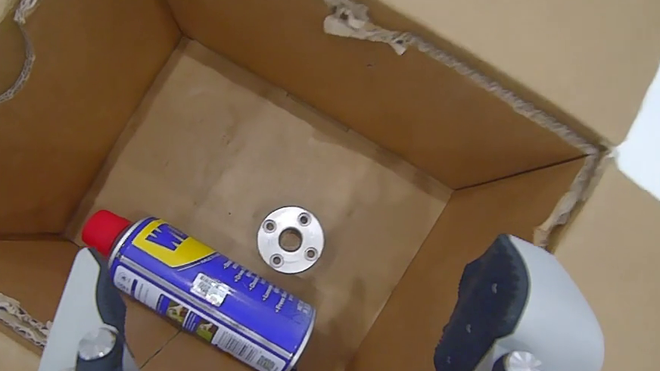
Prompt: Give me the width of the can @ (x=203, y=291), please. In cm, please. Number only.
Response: 6

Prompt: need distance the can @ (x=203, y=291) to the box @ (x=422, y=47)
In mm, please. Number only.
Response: 207

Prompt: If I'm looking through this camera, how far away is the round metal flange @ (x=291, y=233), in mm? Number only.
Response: 319

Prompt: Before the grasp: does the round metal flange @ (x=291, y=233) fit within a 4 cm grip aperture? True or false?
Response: False.

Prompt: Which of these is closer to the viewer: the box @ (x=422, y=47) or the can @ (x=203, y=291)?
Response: box

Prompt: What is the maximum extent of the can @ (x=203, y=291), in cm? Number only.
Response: 20

